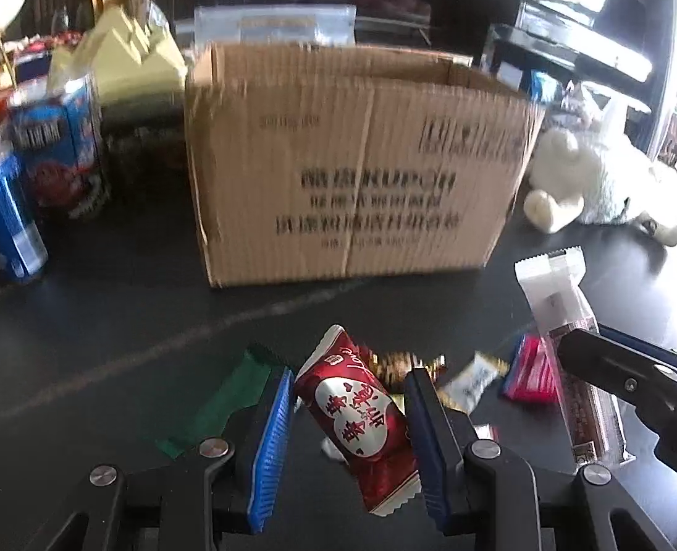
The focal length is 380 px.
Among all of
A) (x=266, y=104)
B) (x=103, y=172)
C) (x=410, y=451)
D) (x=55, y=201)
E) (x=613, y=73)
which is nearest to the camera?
(x=410, y=451)

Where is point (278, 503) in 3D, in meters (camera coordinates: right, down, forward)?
(-0.032, 0.120, 0.174)

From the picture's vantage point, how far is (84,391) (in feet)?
0.657

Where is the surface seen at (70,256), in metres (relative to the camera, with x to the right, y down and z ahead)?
(-0.244, -0.018, 0.283)

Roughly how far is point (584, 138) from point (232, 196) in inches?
17.08

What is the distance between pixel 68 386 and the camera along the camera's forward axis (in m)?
0.200

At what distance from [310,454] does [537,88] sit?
644 millimetres

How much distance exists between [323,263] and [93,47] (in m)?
0.373

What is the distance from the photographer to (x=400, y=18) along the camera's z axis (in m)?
1.439

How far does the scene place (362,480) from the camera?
0.359 ft

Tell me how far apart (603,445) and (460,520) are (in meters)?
0.101

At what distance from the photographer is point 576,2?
131.9 centimetres

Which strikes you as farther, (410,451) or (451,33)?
(451,33)

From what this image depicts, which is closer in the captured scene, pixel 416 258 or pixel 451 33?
pixel 416 258

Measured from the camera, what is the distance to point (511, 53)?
5.390 feet

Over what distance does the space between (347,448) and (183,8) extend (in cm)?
166.2

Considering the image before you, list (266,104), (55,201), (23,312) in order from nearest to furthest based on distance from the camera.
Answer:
(266,104), (23,312), (55,201)

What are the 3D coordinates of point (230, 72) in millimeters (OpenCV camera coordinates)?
(-94, -175, 285)

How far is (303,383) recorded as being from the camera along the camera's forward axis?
0.119 m

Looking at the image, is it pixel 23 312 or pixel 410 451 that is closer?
pixel 410 451

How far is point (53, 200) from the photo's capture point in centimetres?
28.4

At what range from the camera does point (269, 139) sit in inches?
7.64

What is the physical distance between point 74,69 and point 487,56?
5.276ft
